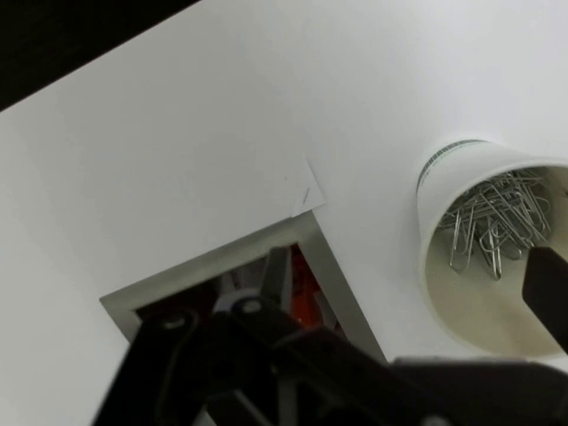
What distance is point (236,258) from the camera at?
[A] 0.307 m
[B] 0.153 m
A
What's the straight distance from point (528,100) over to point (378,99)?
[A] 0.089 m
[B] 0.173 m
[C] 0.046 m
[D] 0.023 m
A
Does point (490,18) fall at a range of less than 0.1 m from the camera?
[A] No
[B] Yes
A
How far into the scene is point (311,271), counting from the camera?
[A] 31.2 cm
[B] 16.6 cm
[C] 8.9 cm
A
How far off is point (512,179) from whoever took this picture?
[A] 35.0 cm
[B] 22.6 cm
B
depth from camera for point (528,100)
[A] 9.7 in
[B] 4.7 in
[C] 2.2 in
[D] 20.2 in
A
